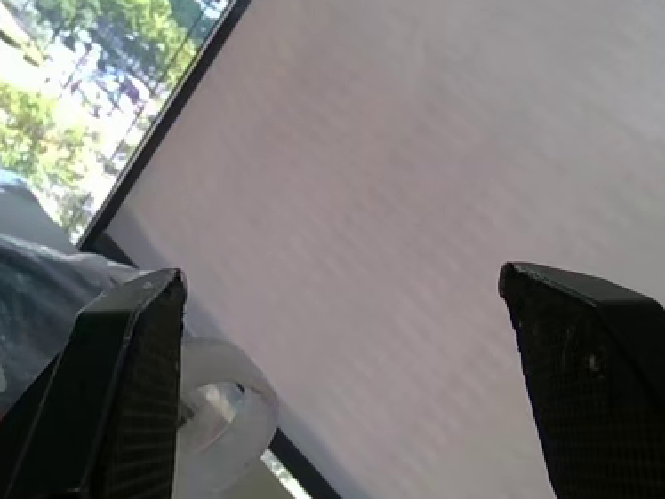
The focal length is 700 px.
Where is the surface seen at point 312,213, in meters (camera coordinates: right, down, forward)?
(-0.026, -0.043, 0.854)

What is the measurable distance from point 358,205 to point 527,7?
278mm

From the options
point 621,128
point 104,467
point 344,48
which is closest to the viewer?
point 104,467

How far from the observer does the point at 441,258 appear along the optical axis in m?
0.784

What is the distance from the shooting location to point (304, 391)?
84.2 centimetres

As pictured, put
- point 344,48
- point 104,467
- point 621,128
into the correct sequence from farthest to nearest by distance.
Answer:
point 344,48 > point 621,128 > point 104,467

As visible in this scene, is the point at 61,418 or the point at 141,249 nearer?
the point at 61,418

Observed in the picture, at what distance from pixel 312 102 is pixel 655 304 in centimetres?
81.1

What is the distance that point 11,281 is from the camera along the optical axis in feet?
1.539

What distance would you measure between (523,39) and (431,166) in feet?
0.536

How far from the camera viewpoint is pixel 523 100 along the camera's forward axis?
2.518 feet

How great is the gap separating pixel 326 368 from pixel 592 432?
76.4cm

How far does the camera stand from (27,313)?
0.461 meters

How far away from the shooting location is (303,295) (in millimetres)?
851

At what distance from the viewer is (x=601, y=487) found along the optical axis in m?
0.078

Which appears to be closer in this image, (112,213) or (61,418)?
(61,418)

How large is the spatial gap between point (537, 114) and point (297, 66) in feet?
0.973

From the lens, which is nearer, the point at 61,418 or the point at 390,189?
the point at 61,418

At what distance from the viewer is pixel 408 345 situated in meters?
0.791

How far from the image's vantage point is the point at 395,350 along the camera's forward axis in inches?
31.38

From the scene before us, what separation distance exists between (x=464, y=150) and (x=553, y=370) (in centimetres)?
71.6

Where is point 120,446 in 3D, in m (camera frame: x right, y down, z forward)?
(-0.020, 0.019, 0.065)

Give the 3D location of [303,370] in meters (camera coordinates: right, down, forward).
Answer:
(-0.036, 0.146, 0.846)
